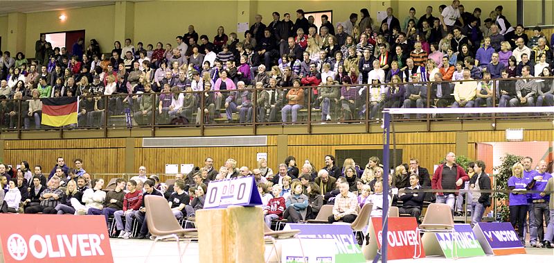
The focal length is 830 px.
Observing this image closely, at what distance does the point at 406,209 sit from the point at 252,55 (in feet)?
30.3

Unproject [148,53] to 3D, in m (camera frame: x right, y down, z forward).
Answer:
(-4.07, -2.48, 26.38)

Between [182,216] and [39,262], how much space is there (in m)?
8.72

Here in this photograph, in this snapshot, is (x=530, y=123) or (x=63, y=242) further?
(x=530, y=123)

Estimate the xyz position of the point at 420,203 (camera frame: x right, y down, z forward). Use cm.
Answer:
(266, 134, 1551)

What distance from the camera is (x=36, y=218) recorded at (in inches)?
313

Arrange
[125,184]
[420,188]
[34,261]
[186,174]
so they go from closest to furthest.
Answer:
[34,261] → [420,188] → [125,184] → [186,174]

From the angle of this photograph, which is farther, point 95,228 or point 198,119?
point 198,119

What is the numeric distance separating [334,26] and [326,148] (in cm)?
640

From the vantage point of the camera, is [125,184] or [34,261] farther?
[125,184]

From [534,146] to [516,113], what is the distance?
4.94ft

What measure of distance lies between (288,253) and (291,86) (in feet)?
35.4

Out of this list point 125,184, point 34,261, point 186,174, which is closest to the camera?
point 34,261

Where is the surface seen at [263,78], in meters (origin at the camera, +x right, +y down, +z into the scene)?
(-0.35, -1.37, 21.72)

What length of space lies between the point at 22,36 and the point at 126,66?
27.9 feet

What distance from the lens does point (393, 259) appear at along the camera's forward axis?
39.2 ft

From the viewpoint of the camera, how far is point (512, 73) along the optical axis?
18.8 m

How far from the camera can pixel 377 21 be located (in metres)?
25.0

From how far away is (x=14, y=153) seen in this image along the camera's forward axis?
83.0 feet

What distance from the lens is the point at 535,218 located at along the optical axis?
15398mm

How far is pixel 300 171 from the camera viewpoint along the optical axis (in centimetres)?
2189

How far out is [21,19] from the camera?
105 ft

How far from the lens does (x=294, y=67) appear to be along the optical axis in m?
21.9
